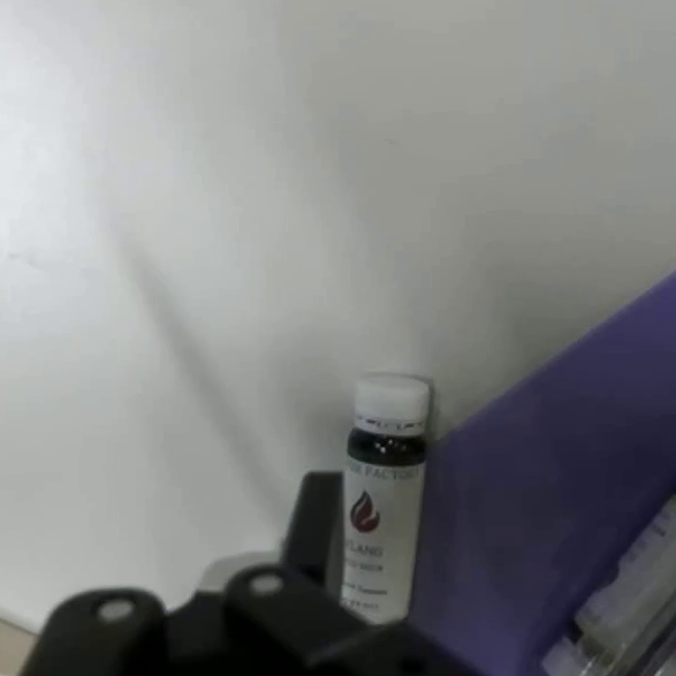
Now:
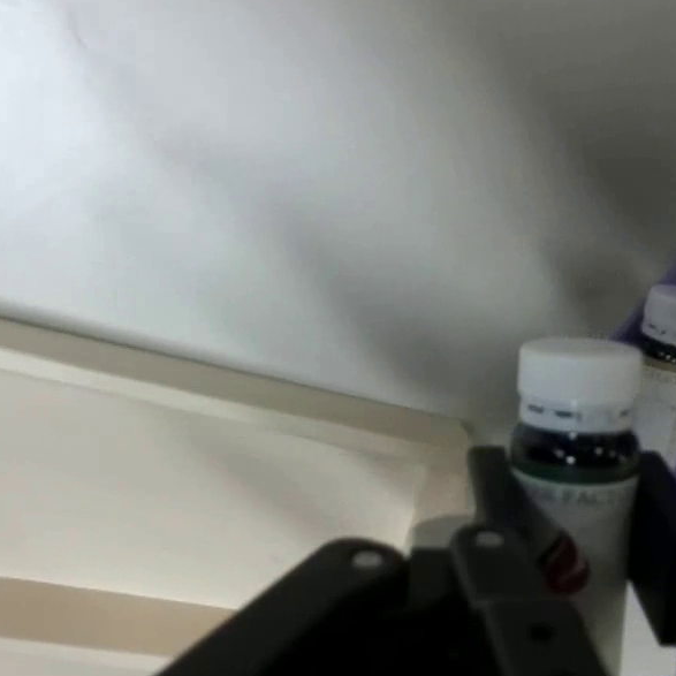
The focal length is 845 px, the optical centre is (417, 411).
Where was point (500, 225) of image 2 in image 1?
[135, 450]
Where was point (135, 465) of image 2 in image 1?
out of view
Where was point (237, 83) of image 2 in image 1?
out of view
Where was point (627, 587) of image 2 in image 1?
on the gripper
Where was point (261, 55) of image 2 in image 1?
out of view
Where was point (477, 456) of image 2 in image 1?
on the gripper
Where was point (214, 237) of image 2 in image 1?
out of view
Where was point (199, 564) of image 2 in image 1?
out of view
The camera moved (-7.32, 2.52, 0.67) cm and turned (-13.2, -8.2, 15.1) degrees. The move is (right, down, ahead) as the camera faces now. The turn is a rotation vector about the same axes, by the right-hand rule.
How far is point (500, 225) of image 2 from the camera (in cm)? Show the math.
Match in image 1: (135, 450)
Lens distortion: small
Corrected for the turn = (135, 450) rotated by (13.2, 8.2, -15.1) degrees = (256, 313)
Parallax in x = 256 - 500 = -244 px
Pixels from centre = 256 - 417 = -161 px
Depth = (focal length * move right - pixels from centre * move ahead) / parallax = (845 * (-7.32) - (-161) * 0.67) / (-244) = (-6185.4 - (-107.87)) / (-244) = -6077.53 / (-244) = 24.9 cm
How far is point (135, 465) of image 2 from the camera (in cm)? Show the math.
Match in image 1: out of view, so can't triangulate
Depth ≈ 25.9 cm
